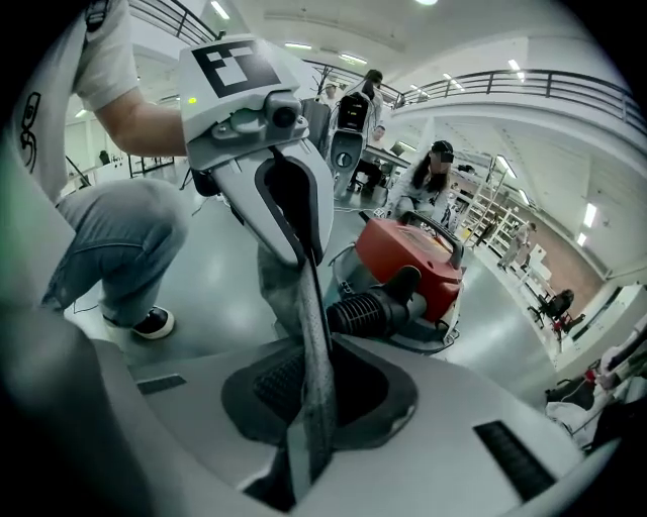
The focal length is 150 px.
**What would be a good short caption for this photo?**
A fisheye view of people, gripper-like devices and a red machine in a bright workspace.

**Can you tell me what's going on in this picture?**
In a bright, white-walled indoor space with an upper railing, a fisheye view shows a person in jeans beside a gripper-like device with a black-and-white marker, a red machine with a black ribbed part on the floor, and other people in the background.

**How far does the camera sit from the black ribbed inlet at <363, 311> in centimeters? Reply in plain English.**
That's 15.8 centimetres.

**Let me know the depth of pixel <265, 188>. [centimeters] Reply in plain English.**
Depth: 10.3 centimetres.

